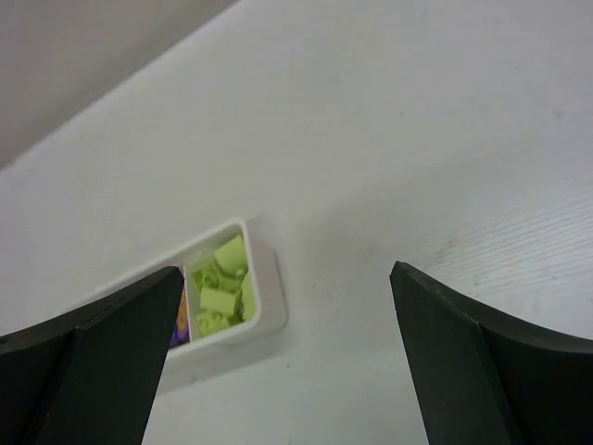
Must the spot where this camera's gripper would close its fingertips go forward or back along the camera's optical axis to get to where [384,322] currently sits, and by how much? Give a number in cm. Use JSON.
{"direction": "forward", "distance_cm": 14.1}

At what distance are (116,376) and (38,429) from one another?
0.028 meters

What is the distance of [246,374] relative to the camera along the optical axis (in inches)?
13.10

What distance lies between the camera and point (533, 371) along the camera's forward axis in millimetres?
60

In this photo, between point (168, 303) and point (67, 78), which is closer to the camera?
point (168, 303)

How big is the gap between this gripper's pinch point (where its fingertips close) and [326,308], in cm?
17.8

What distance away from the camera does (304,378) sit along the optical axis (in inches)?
12.06

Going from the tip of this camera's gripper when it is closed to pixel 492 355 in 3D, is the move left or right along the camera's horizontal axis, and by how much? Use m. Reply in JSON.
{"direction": "right", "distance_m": 0.044}

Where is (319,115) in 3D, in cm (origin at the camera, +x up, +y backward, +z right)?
(11.7, -39.1, 2.2)

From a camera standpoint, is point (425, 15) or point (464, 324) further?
point (425, 15)

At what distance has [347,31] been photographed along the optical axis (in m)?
0.410

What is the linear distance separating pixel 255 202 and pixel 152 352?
11.09 inches

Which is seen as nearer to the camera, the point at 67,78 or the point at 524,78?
the point at 524,78

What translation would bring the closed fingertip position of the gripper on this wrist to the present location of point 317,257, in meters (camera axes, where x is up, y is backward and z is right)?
(-0.010, -0.189, 0.023)

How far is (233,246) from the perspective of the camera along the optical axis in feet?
1.048

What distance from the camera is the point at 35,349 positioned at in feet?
0.230

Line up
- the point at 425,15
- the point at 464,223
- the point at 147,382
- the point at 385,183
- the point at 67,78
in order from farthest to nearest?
the point at 67,78 > the point at 425,15 > the point at 385,183 > the point at 464,223 > the point at 147,382

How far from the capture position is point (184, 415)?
0.351m

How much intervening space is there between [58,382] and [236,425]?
0.287 metres

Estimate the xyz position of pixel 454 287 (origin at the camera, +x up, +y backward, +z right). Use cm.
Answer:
(-4.7, -27.4, 11.7)

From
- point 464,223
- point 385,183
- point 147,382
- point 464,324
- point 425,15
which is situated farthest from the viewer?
point 425,15

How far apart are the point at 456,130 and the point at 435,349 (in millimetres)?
260

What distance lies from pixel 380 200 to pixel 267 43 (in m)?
0.281

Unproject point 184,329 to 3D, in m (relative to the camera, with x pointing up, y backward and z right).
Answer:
(-0.096, -0.336, -0.104)

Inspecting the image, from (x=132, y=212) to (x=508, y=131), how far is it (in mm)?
445

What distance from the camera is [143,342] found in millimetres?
113

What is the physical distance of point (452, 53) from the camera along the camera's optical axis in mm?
339
